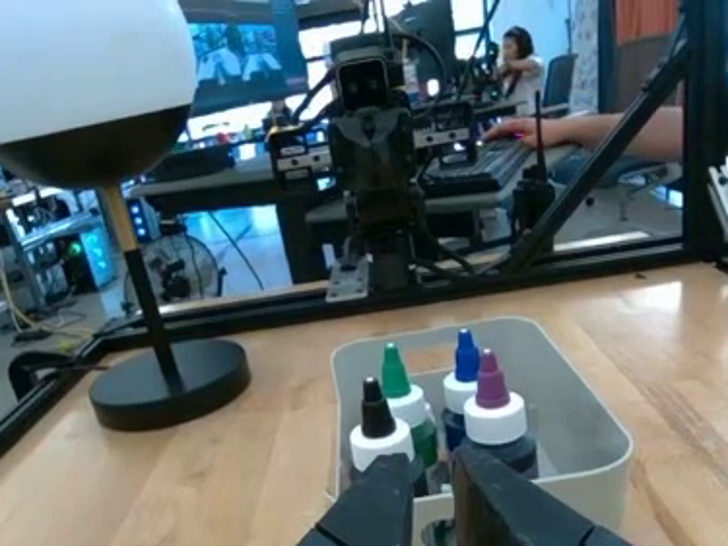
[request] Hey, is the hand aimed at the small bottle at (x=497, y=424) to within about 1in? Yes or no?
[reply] No.
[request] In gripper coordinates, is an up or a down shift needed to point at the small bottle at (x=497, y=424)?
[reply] Down.
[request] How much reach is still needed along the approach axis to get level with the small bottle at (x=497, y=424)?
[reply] About 6.2in.
